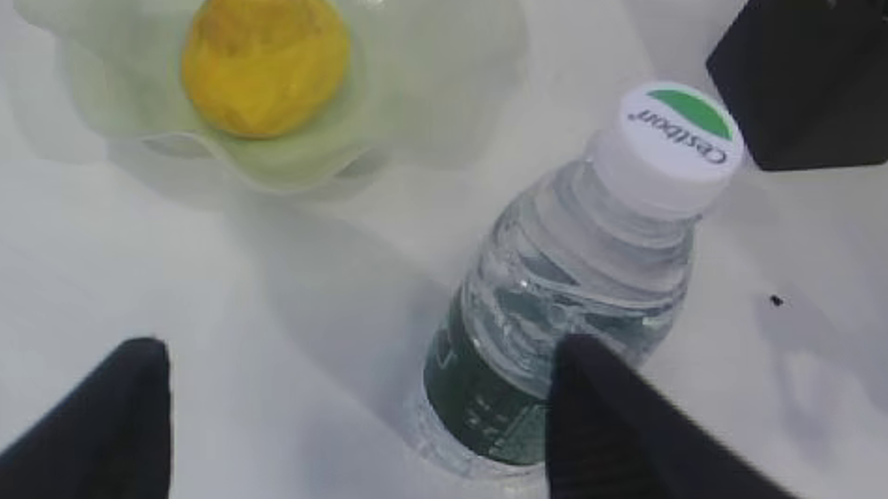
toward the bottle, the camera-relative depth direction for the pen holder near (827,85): closer
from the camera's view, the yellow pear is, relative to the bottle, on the left.
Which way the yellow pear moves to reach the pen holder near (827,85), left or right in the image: right.
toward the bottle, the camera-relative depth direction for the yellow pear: closer
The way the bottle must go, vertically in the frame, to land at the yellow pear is up.
